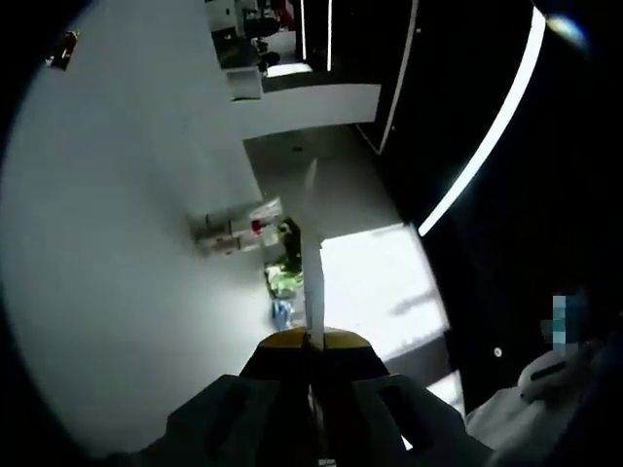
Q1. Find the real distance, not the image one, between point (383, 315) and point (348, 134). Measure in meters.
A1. 3.288

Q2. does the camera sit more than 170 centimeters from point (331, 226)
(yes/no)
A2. Yes.

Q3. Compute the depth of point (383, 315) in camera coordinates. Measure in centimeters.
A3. 241.6

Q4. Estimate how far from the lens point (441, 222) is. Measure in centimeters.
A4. 264.2

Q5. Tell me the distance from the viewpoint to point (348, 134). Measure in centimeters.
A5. 372.2

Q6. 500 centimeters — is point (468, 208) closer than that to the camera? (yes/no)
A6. Yes.

